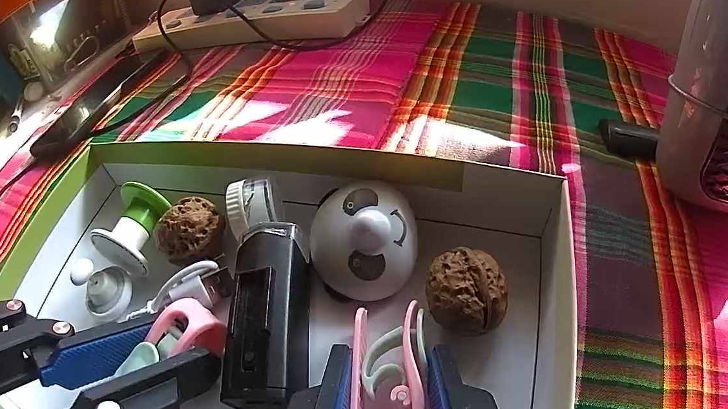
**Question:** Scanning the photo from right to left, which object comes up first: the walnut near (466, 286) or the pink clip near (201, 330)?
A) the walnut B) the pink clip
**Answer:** A) the walnut

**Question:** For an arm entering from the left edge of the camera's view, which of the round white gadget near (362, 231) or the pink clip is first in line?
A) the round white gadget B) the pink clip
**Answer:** B) the pink clip

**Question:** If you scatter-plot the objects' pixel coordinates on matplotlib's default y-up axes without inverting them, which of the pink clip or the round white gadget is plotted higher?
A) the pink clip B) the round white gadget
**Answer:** A) the pink clip

